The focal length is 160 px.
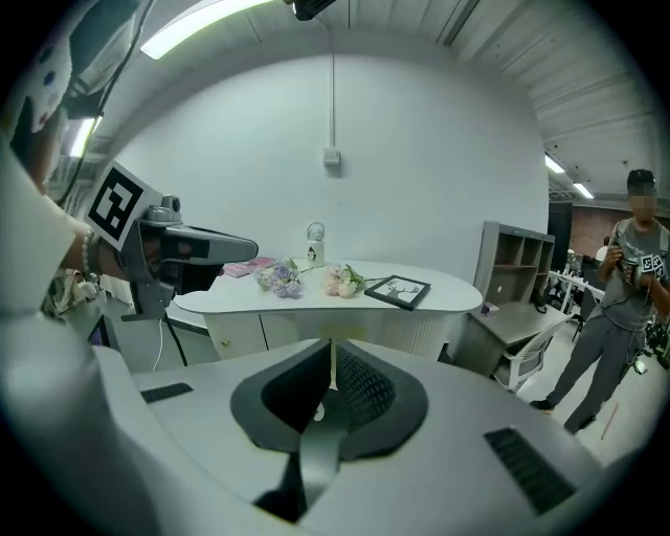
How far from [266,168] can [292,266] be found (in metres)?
0.69

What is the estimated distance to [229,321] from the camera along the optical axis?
1.518 ft

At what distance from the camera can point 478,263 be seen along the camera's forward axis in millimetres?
842

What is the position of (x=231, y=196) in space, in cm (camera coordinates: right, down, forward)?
(-65.9, -42.8, 84.7)

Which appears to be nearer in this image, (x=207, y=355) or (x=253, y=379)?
(x=253, y=379)

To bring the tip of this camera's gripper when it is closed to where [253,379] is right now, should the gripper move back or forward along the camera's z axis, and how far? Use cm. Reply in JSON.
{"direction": "back", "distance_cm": 5.3}

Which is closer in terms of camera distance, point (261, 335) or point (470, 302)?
point (470, 302)

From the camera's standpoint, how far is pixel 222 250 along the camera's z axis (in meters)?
0.15

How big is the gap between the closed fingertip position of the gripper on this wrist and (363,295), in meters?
0.36

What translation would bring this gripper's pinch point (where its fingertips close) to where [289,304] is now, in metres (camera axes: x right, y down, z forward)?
(-0.120, 0.056, 0.306)

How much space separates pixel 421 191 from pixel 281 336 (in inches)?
39.98

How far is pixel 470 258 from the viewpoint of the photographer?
2.783 feet

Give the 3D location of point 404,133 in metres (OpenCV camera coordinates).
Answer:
(0.386, -0.738, 0.700)

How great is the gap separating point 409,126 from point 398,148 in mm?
174

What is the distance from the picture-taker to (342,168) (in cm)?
77.6

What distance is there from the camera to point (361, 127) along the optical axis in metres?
0.71

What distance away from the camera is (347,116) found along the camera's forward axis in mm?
699

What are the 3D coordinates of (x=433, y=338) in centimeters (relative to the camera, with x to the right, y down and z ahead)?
(34.3, 26.3, 47.3)

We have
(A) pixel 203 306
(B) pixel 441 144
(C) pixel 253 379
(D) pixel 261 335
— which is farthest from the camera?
(B) pixel 441 144

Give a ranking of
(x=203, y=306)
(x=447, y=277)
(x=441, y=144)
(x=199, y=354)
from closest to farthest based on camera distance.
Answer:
(x=203, y=306) → (x=447, y=277) → (x=441, y=144) → (x=199, y=354)

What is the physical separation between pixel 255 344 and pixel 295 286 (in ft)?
1.00

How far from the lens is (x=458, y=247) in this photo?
0.84 metres

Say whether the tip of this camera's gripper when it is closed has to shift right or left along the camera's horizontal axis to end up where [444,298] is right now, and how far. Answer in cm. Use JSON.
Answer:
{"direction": "right", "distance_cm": 33.4}

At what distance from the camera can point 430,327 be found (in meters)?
0.46

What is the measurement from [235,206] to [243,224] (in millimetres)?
130

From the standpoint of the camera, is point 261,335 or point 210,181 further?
point 210,181

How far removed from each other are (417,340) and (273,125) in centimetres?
130.9
